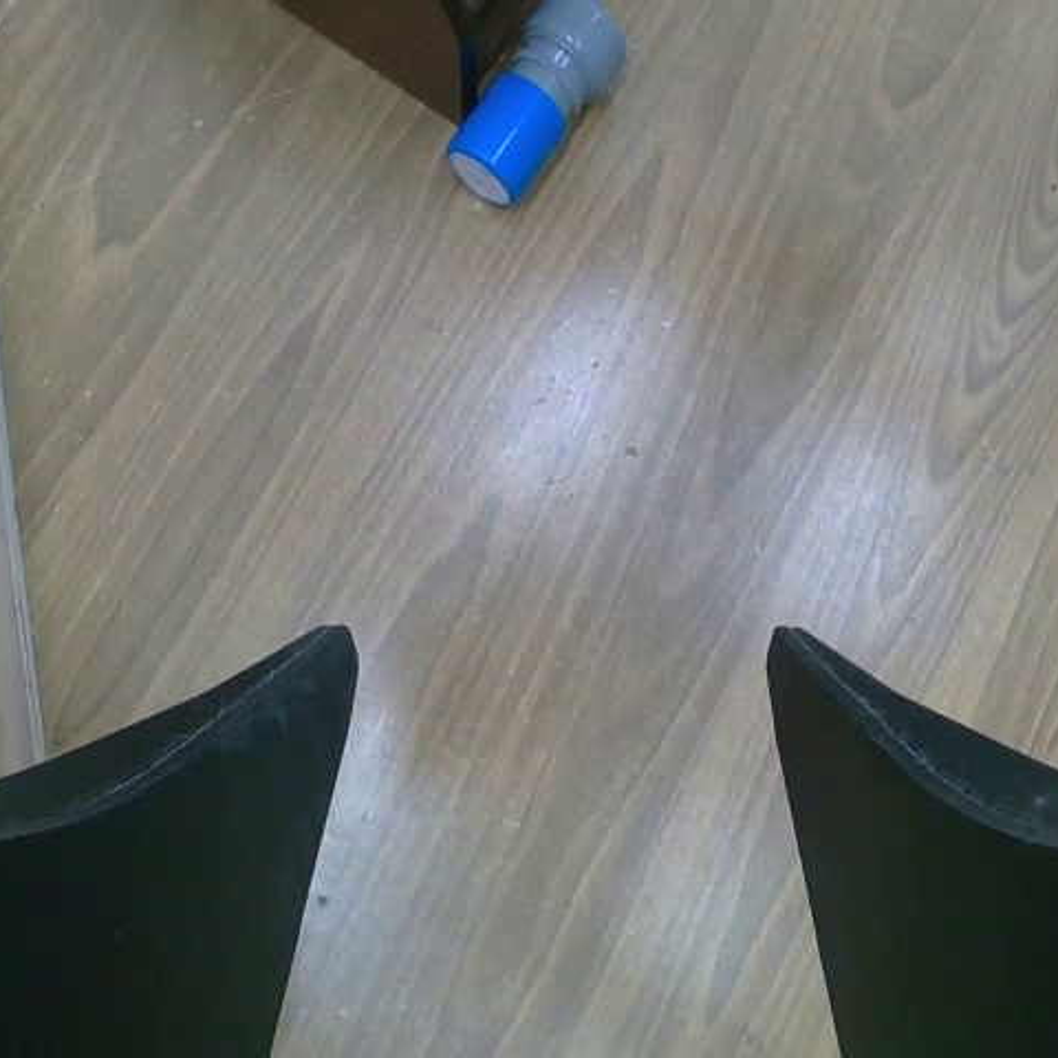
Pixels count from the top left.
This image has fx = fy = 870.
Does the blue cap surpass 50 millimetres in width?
No
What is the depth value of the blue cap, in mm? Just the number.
267
